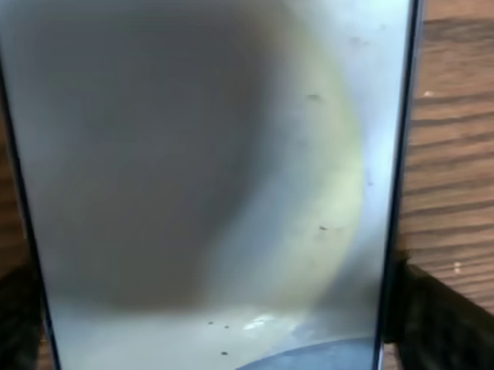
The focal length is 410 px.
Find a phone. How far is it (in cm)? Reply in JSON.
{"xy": [204, 35], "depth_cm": 7.1}
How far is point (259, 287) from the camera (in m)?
0.088
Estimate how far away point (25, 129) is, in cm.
7.6
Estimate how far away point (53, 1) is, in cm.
6.9
